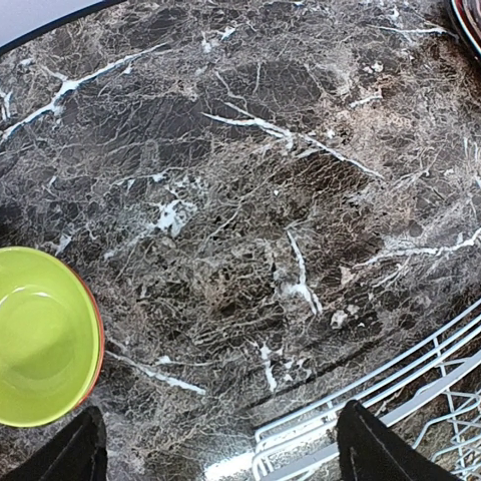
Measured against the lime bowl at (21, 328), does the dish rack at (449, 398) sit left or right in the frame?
right

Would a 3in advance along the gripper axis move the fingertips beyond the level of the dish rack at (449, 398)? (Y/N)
N

